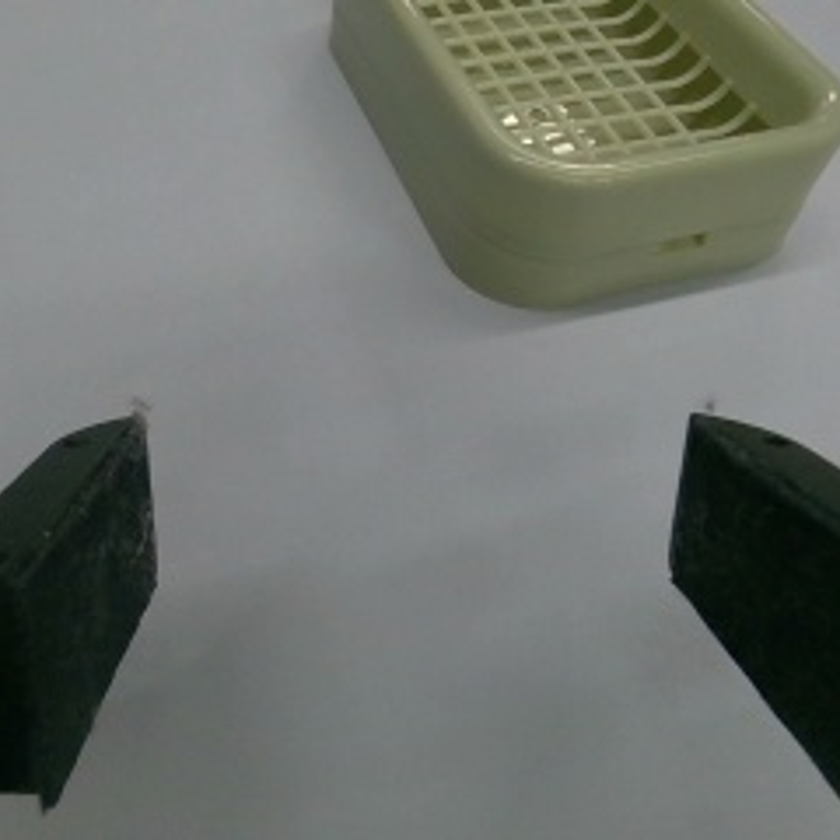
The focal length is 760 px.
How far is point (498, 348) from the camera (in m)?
0.157
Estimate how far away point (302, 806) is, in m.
0.108
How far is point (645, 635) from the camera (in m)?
0.124
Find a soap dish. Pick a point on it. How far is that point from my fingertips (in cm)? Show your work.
Where the fingertips would meet: at (401, 470), depth ≈ 11.4 cm
Soap dish: at (610, 131), depth ≈ 17.2 cm
Ahead = object depth - fingertip depth = 17.2 - 11.4 = 5.8 cm
Right of the fingertips ≈ 5.3 cm
Down from the fingertips ≈ -7.3 cm
Straight-line distance = √(ahead² + right² + down²) = √(5.8² + 5.3² + (-7.3)²) = 10.7 cm
